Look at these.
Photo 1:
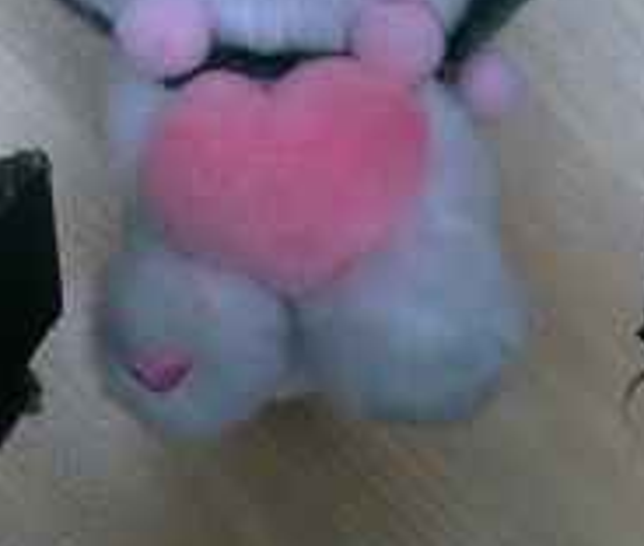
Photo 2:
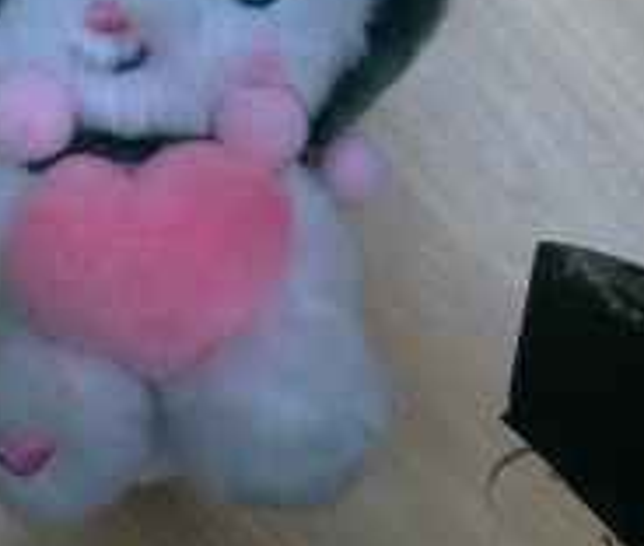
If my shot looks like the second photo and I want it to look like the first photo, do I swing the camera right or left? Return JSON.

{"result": "left"}

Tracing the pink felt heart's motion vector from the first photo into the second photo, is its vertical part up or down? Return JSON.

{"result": "down"}

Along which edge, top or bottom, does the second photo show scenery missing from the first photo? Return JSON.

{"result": "top"}

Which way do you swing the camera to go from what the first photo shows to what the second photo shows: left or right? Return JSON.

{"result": "right"}

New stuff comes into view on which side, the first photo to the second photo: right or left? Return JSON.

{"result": "right"}

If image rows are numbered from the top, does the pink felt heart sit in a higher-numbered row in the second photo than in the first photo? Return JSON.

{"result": "yes"}

